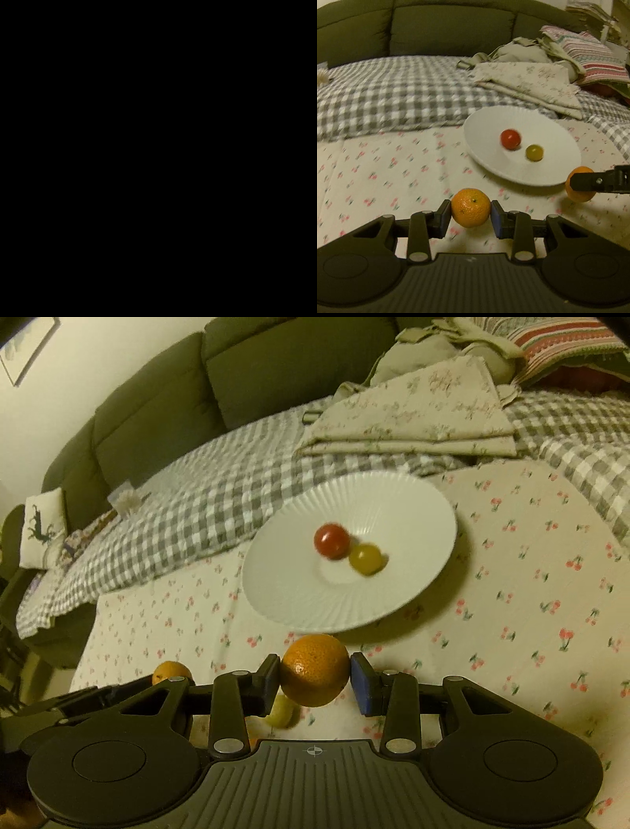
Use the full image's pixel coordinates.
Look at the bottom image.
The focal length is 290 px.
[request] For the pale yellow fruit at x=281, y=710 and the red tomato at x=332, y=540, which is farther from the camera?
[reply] the red tomato
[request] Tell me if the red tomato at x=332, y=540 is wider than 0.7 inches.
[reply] yes
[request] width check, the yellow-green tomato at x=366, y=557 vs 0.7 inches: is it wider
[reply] yes
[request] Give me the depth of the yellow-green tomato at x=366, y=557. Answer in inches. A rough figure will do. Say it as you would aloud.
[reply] ten inches
